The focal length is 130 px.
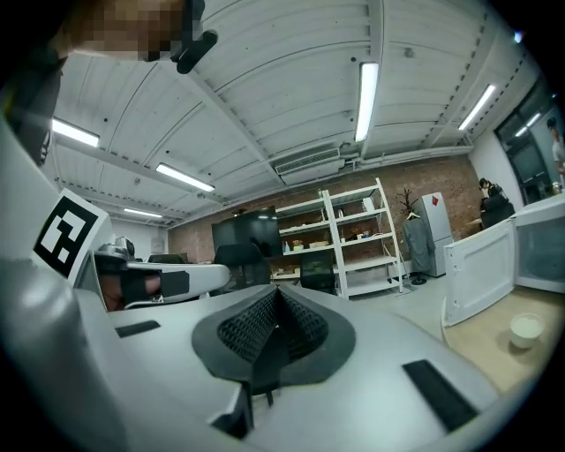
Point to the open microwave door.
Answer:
[480, 270]

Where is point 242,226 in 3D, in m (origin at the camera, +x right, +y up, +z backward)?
(-0.571, -0.090, -1.994)

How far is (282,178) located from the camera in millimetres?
3018

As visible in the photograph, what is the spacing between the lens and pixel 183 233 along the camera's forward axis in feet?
15.267

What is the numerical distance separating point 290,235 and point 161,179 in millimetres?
3150

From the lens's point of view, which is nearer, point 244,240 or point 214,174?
point 244,240

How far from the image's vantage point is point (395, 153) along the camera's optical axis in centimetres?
257.9

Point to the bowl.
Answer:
[528, 330]

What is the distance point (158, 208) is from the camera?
359.9cm

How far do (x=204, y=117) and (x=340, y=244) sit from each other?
279.9 cm

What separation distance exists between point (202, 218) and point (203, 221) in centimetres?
11.6

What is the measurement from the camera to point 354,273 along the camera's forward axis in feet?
7.969

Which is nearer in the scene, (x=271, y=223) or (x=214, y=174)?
(x=271, y=223)

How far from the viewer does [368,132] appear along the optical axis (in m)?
1.778

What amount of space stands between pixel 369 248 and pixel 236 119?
3.253 metres

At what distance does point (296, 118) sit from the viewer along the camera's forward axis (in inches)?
67.67

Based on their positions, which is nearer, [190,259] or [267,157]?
[267,157]

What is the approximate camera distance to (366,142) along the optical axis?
2.012 m

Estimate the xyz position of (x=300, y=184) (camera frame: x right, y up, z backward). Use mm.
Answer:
(496, 854, -3126)
